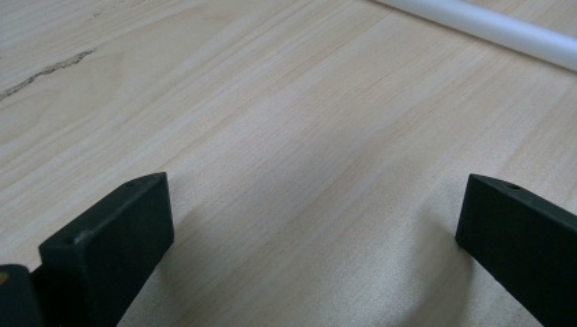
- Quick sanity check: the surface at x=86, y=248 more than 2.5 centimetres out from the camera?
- yes
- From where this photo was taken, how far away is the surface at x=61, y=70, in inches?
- Roughly 5.1 inches from the viewpoint.
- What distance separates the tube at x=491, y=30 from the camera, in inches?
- 5.3 inches from the camera.
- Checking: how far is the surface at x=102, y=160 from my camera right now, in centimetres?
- The surface at x=102, y=160 sits about 11.0 centimetres away.
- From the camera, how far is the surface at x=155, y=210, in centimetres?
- 7.6 centimetres.
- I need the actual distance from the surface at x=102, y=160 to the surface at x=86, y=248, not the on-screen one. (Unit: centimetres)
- roughly 6.7 centimetres
